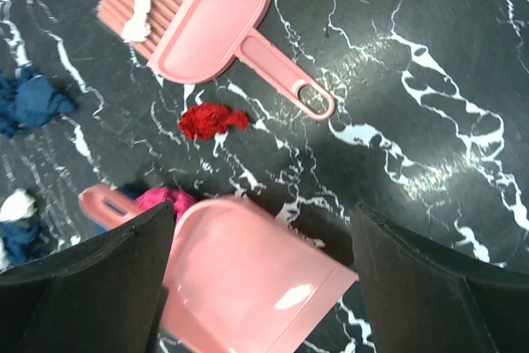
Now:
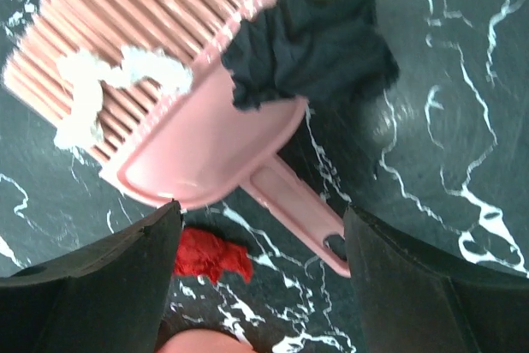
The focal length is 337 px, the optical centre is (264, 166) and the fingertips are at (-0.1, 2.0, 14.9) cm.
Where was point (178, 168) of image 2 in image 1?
[195, 51]
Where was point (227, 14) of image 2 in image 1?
out of view
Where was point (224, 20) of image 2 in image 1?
out of view
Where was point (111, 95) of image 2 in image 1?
[156, 3]
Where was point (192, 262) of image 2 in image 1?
[205, 119]
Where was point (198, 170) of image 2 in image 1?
[208, 49]
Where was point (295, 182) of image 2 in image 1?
[271, 46]
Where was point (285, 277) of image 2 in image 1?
[276, 138]
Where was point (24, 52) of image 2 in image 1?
out of view
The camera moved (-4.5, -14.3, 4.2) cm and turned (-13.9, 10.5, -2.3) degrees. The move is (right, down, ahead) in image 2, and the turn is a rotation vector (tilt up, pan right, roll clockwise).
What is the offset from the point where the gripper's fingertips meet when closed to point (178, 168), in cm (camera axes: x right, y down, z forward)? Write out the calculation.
Match in image 1: (195, 51)
Lens distortion: small
Without the rotation = (195, 51) rotated by (13.9, -10.5, 2.3) degrees = (121, -67)
Disparity in y = -67 - 168 = -235 px
Pixels from centre = -67 - 166 = -233 px
Depth = (focal length · move down - pixels from centre · move ahead) / disparity = (337 · (-14.3) - (-233) · 4.2) / (-235) = (-4819.1 - (-978.6)) / (-235) = -3840.5 / (-235) = 16.3 cm
Right of the camera = (x - centre x) · depth / focal length = (178 - 264) · 16.3 / 337 = -4.2 cm
Down from the camera = (y - centre y) · depth / focal length = (168 - 166) · 16.3 / 337 = 0.1 cm
Offset = (right, down, depth) - fingertips = (-4.2, 0.1, 16.3) - (-0.1, 2.0, 14.9) = (-4.1, -1.9, 1.4) cm
Would the fingertips close on that exact spot? no
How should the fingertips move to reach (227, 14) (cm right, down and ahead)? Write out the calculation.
Match in image 1: out of view, so can't triangulate
Depth by eye ≈ 12.9 cm
Right of the camera = (x - centre x) · depth / focal length = (227 - 264) · 12.9 / 337 = -1.4 cm
Down from the camera = (y - centre y) · depth / focal length = (14 - 166) · 12.9 / 337 = -5.8 cm
Offset = (right, down, depth) - fingertips = (-1.4, -5.8, 12.9) - (-0.1, 2.0, 14.9) = (-1.3, -7.8, -2.0) cm
Would the fingertips close on that exact spot? no
